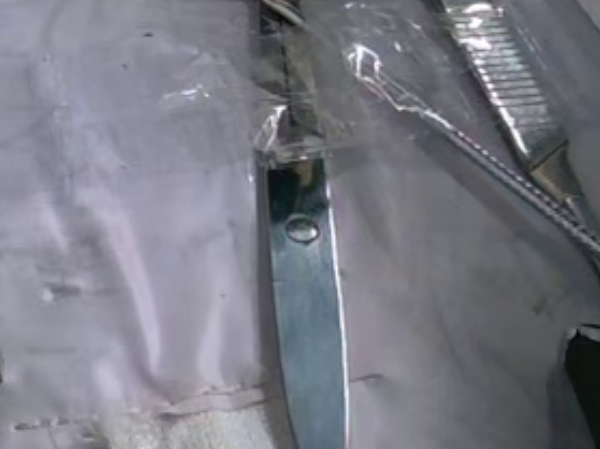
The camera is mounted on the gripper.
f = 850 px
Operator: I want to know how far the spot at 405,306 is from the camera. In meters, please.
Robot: 0.111 meters
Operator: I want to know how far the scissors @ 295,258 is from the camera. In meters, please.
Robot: 0.112 meters
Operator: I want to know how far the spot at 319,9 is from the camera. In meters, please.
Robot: 0.152 meters
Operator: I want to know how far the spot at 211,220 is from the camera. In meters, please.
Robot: 0.118 meters
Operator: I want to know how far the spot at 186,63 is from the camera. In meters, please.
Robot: 0.139 meters
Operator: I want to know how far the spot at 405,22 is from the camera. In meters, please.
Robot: 0.150 meters
